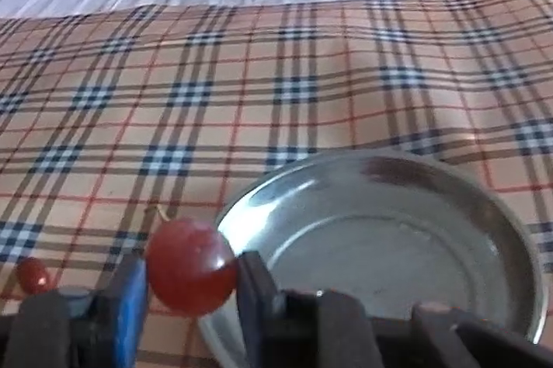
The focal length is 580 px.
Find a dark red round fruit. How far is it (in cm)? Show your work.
Position in the image: (190, 266)
Opposite edges: (190, 218), (190, 317)
Size in pixels = 317 - 218 = 99 px
Real size ≈ 2.5 cm
Depth = focal length × real size / size in pixels = 580 × 2.5 / 99 = 14.6 cm
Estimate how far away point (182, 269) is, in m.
0.134
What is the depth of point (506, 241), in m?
0.326
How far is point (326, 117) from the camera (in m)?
0.488
